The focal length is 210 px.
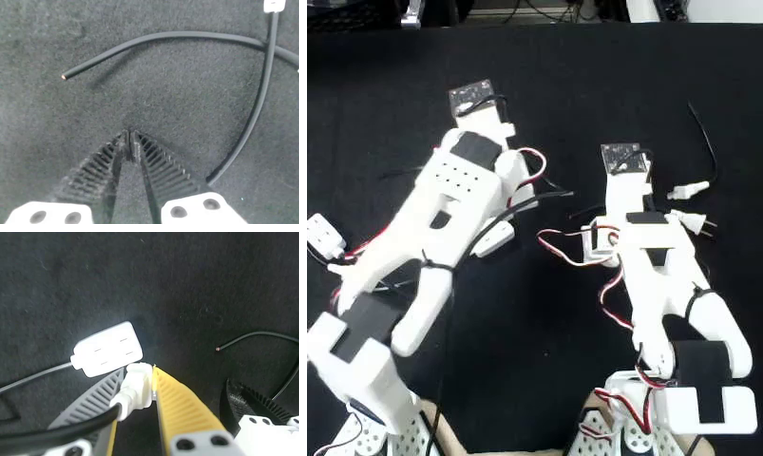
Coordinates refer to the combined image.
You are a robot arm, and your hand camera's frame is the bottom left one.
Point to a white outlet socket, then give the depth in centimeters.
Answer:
(108, 348), 16.2 centimeters

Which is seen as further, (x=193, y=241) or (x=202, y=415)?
(x=193, y=241)

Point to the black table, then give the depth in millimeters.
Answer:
[196,288], 181 millimeters

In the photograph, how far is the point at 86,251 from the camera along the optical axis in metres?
0.161

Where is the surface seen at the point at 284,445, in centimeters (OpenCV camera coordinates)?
(9.0, 6.7, 13.6)

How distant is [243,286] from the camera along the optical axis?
187 mm

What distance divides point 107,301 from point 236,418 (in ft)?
0.435

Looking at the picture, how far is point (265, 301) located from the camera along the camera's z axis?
19.4 cm

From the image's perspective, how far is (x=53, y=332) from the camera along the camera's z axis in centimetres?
17.3

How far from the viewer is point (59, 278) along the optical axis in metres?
0.162

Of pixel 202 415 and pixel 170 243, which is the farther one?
pixel 170 243

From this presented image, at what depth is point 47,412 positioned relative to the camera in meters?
0.191

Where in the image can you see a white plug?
(136, 388)

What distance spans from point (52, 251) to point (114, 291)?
5.2cm

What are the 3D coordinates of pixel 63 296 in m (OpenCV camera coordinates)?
(-0.063, -0.035, 0.166)

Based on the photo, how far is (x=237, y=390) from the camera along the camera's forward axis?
0.635 ft

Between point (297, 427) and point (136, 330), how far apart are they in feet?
0.460

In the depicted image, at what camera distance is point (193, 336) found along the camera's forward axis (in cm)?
19.3

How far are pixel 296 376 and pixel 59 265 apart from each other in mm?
252
